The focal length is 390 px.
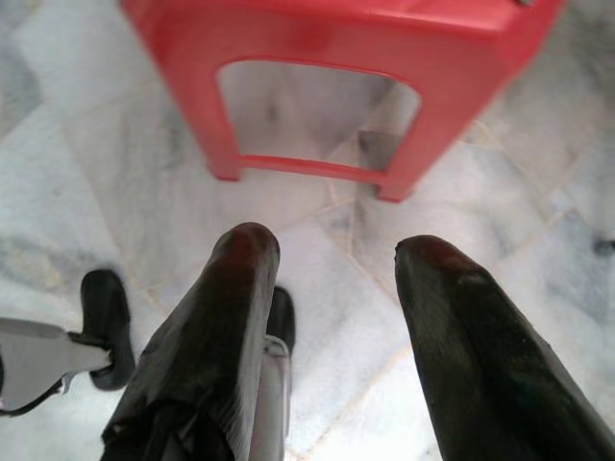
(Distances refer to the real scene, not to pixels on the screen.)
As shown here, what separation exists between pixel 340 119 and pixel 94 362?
0.511 meters

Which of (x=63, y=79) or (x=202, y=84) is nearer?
(x=202, y=84)

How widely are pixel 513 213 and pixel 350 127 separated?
1.033ft

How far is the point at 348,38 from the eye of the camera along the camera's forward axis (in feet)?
0.729

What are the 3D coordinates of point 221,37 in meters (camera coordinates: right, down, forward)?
(-0.053, -0.115, 0.238)

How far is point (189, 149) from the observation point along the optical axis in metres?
0.646

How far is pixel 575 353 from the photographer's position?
648 mm

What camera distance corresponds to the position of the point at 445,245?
91 mm

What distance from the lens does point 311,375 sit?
627 millimetres

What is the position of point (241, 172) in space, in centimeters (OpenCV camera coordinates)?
(-10.2, -8.3, 60.4)

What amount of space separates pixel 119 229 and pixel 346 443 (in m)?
0.509

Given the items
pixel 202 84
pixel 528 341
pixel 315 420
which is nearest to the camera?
pixel 528 341

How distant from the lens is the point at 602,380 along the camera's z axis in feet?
2.124

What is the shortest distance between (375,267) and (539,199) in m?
0.306

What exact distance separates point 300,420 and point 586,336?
497 millimetres

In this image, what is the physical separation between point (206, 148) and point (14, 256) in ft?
1.379

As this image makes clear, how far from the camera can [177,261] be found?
0.639m

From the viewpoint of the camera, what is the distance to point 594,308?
65.7 cm

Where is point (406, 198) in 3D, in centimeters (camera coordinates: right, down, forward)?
(16.7, -4.7, 65.2)

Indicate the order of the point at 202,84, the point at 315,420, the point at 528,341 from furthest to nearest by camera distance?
the point at 315,420, the point at 202,84, the point at 528,341

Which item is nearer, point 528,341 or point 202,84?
point 528,341

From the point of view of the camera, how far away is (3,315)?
2.083 feet
